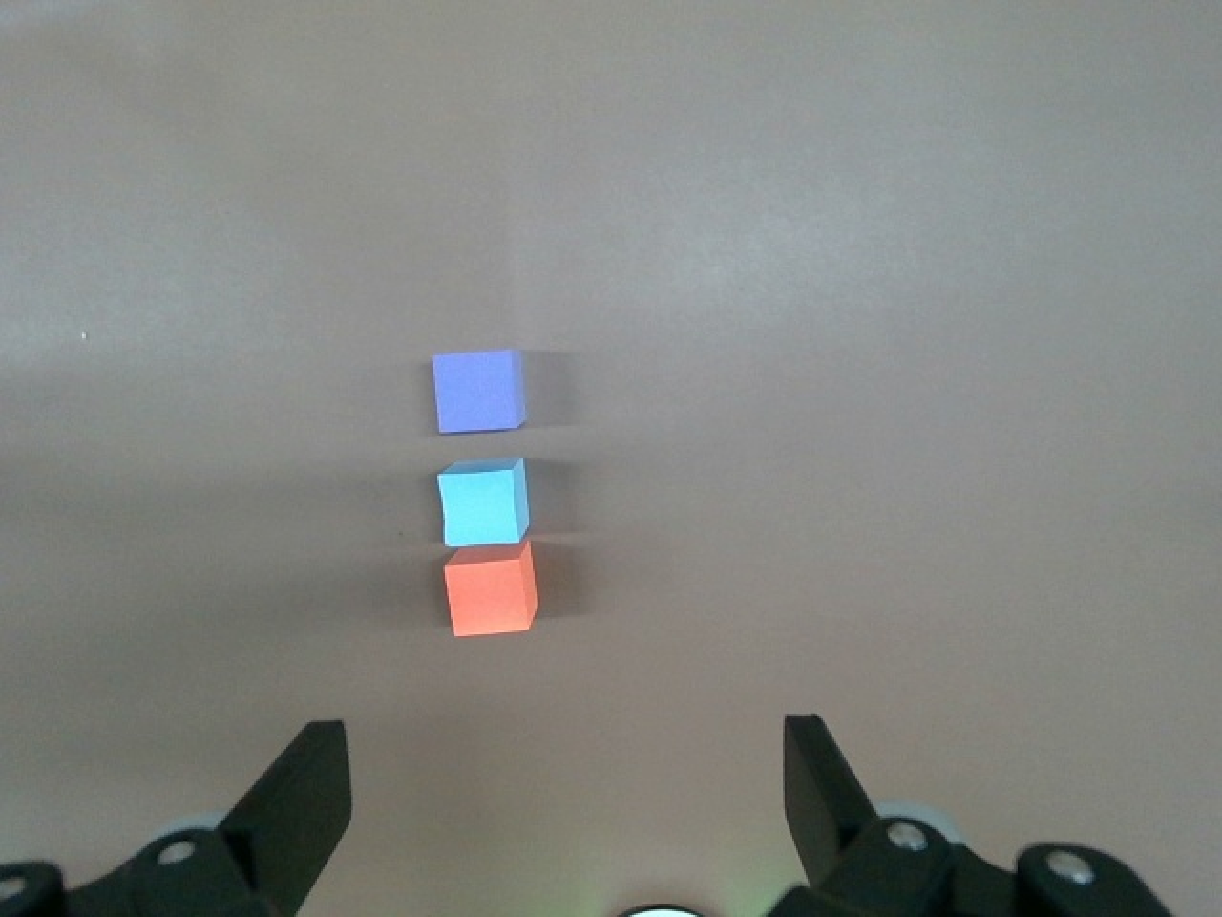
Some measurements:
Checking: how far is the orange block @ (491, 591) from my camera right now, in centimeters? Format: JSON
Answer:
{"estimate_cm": 60}
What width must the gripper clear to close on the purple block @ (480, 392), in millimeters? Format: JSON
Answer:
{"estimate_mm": 71}
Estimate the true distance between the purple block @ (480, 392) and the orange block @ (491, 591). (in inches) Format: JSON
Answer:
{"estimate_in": 6}
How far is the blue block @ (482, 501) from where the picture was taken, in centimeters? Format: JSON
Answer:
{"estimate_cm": 59}
